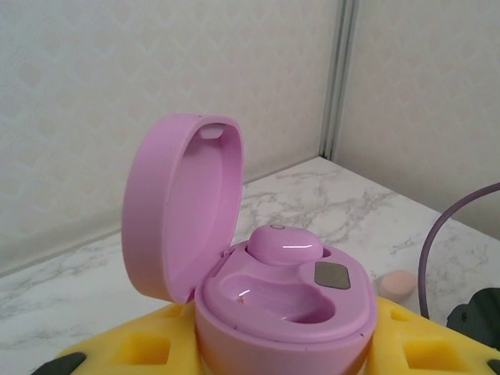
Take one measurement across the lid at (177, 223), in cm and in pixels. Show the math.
Actual size ≈ 4.2 cm
Edge pixels: (165, 299), (196, 115)
Size in the image = √((196 - 165)² + (299 - 115)²) = 187 px
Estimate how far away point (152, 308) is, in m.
0.467
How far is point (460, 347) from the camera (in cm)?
6.6
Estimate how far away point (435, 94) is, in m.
0.718
